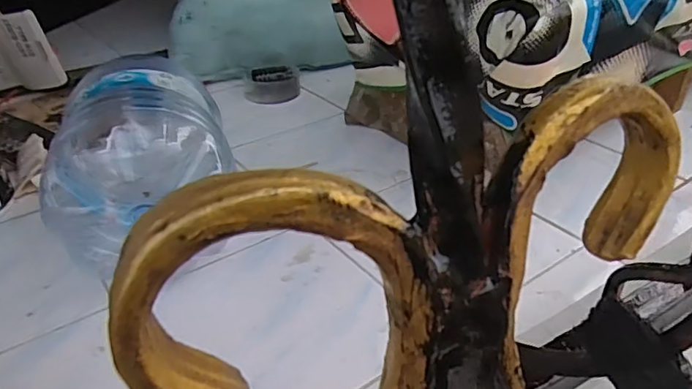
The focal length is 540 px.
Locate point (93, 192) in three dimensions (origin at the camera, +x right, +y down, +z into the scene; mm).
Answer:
(-295, -2, 632)

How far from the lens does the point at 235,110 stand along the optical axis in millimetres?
1245

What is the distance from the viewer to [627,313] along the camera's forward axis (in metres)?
0.234

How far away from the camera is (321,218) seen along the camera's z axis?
3.20 inches

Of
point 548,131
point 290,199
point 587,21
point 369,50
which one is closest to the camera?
point 290,199

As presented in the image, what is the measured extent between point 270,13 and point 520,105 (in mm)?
785

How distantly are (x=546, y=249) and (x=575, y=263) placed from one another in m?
0.057

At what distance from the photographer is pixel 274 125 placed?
1.184 m

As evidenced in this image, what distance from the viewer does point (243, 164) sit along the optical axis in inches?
41.47

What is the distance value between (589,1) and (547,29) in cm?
9.3

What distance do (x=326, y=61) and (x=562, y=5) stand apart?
0.814m

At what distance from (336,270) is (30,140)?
0.674 meters

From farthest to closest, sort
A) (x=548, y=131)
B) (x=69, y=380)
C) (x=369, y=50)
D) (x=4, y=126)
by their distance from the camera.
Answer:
(x=4, y=126) > (x=369, y=50) > (x=69, y=380) > (x=548, y=131)

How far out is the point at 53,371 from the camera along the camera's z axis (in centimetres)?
59.3

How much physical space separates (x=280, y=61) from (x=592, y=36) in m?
0.826

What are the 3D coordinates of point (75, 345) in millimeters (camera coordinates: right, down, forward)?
(-318, 178, 635)

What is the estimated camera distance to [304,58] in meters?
1.418

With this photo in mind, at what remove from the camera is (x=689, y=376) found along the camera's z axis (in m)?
0.212

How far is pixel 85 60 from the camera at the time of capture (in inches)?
62.54

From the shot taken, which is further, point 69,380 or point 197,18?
point 197,18

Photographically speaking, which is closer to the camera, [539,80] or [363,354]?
[363,354]

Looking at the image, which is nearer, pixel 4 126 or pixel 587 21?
pixel 587 21

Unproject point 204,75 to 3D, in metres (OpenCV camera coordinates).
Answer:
(-0.350, -0.294, 1.337)
